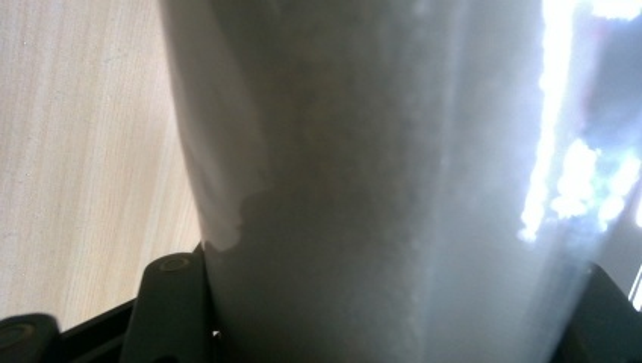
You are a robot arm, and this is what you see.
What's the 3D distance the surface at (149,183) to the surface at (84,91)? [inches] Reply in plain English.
distance from the surface at (149,183) to the surface at (84,91) is roughly 3.1 inches
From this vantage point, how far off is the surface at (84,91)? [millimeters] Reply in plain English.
The surface at (84,91) lies at roughly 170 millimeters from the camera.
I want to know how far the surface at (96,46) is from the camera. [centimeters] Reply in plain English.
The estimated depth of the surface at (96,46) from the camera is 16.9 centimeters.
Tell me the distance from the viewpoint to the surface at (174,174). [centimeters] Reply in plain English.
Along the camera's viewing axis, the surface at (174,174) is 25.5 centimeters out.
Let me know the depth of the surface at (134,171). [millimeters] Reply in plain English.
Measured from the camera, the surface at (134,171) is 216 millimeters away.
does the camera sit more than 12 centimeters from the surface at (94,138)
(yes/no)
Yes.
